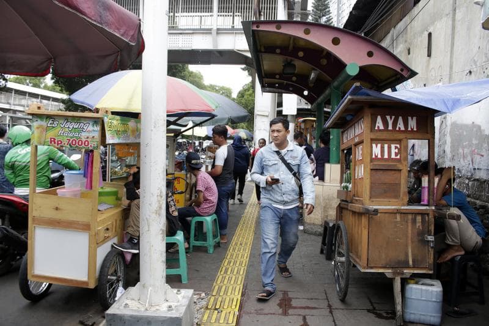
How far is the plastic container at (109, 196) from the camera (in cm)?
433.6
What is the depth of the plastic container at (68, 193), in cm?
412.5
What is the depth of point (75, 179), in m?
4.293
